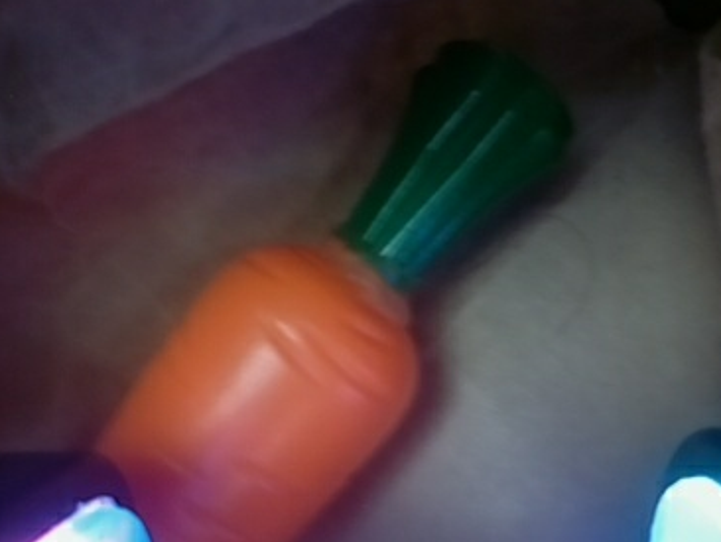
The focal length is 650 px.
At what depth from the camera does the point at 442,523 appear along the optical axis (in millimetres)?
87

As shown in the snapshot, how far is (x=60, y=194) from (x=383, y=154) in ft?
0.144

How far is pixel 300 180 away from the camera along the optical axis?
0.309ft

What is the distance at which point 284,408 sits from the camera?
2.94 inches

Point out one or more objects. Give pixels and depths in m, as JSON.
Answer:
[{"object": "green stem cap", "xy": [454, 160], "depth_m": 0.081}, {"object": "carrot", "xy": [276, 420], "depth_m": 0.075}]

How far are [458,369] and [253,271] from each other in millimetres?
33

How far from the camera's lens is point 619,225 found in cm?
9.2

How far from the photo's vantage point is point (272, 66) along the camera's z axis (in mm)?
90

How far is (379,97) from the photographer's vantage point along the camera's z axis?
0.311 ft

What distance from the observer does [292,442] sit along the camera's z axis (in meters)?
0.075

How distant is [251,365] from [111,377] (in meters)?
0.028

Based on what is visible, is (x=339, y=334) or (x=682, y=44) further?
(x=682, y=44)

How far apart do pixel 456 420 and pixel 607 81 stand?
0.056 m

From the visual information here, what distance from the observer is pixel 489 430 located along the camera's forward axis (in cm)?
8.9

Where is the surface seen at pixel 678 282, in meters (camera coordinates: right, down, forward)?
(0.044, 0.002, 0.088)

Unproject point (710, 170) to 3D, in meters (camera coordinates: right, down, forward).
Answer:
(0.050, -0.014, 0.091)
